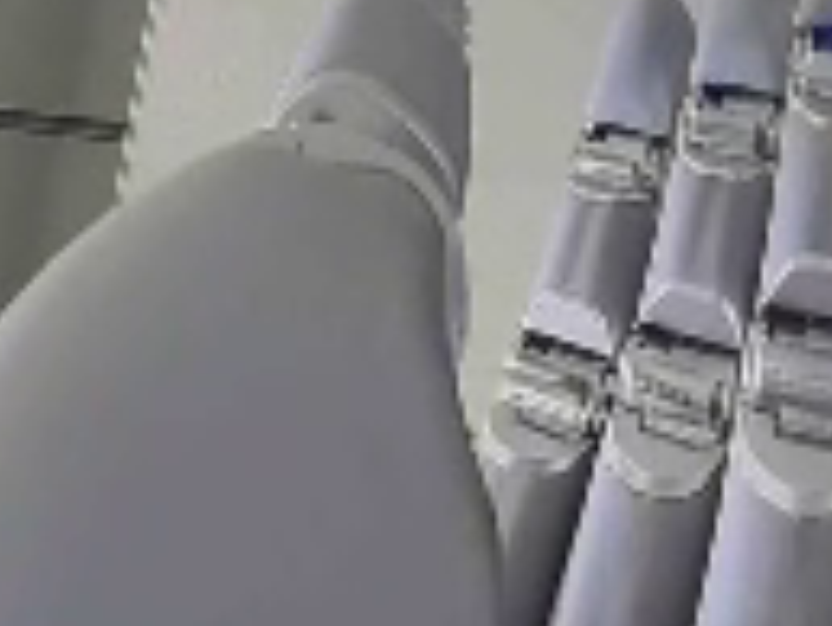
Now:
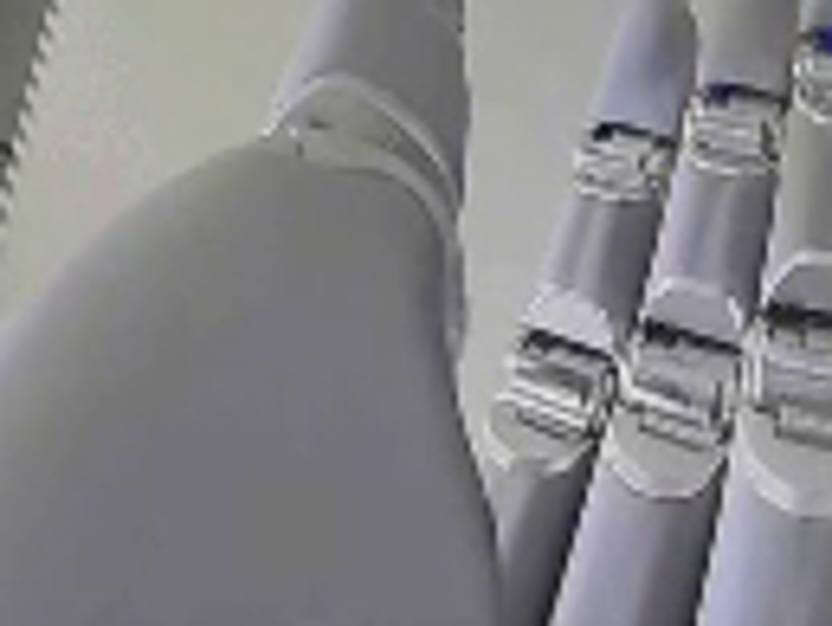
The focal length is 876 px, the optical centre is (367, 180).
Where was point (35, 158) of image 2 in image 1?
[148, 133]
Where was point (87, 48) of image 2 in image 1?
[195, 26]
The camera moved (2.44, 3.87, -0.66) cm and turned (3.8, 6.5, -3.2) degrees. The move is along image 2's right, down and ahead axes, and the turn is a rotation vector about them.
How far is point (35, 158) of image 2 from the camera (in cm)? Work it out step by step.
In image 1: (148, 133)
Lens distortion: too large to triangulate
Depth by eye ≈ 118.0 cm
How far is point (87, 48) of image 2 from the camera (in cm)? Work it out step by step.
In image 1: (195, 26)
Lens distortion: too large to triangulate
Depth by eye ≈ 119.2 cm
